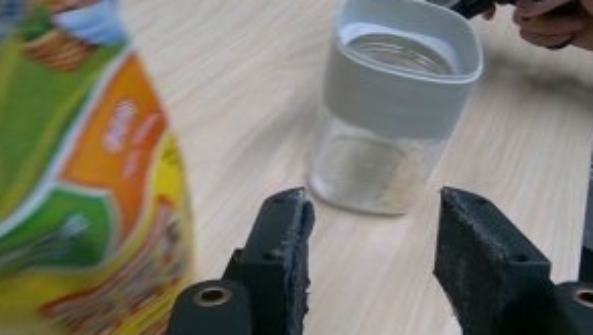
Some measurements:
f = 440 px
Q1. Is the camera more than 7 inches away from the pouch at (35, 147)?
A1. No.

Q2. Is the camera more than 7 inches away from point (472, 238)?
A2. No.

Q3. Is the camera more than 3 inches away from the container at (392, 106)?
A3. Yes.

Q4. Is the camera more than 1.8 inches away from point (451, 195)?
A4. Yes.

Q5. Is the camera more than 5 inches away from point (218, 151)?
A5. Yes.

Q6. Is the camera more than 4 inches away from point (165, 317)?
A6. Yes.

